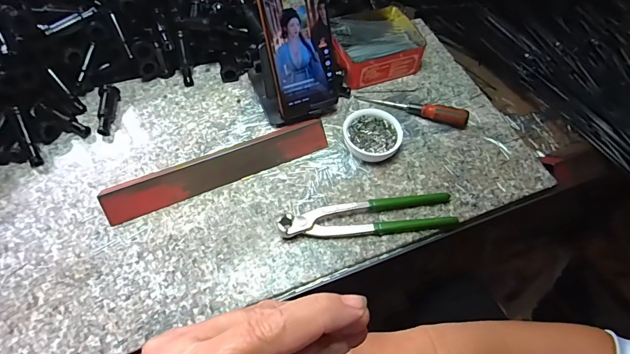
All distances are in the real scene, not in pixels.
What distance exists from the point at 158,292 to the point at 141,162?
166 millimetres

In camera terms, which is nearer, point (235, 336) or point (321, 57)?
point (235, 336)

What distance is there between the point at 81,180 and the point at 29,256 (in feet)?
0.313

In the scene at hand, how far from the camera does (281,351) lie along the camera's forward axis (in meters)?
0.144

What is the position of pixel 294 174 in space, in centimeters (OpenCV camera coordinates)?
(-2.3, -0.3, 47.8)

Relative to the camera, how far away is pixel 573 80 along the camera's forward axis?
550 millimetres

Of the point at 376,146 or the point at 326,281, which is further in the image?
the point at 376,146

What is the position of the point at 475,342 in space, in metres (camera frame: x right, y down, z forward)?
(0.124, 0.128, 0.296)

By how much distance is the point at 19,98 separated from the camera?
1.571 ft

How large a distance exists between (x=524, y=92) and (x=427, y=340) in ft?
1.529

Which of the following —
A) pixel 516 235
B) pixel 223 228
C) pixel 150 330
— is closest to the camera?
pixel 150 330

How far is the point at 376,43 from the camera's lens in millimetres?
570

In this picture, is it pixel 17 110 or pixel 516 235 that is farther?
pixel 516 235

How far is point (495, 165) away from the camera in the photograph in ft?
1.628

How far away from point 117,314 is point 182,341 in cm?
27.8

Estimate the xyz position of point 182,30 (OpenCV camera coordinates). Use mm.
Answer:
(-176, -197, 536)

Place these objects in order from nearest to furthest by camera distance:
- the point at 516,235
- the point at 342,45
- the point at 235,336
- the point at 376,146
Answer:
the point at 235,336
the point at 376,146
the point at 342,45
the point at 516,235

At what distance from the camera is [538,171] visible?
0.492 m

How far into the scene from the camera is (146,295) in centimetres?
39.5

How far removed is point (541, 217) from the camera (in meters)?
0.766

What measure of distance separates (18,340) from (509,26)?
0.754 meters

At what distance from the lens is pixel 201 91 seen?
1.807 feet

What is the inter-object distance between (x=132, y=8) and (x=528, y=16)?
1.937 ft
